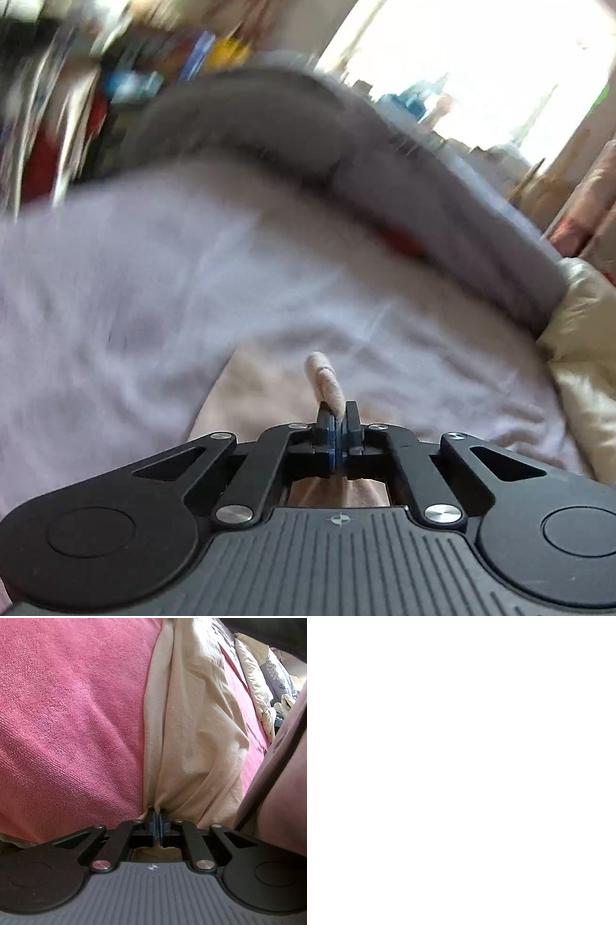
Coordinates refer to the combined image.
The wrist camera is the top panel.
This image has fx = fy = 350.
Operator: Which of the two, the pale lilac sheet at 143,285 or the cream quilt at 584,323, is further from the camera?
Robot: The cream quilt is deeper.
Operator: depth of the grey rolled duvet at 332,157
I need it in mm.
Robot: It's 482 mm away.
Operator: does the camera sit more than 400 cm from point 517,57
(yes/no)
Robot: no
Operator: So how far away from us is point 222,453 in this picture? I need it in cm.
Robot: Roughly 8.0 cm from the viewpoint.
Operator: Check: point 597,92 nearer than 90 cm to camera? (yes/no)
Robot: no
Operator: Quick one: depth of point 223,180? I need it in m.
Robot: I'd say 0.392 m.
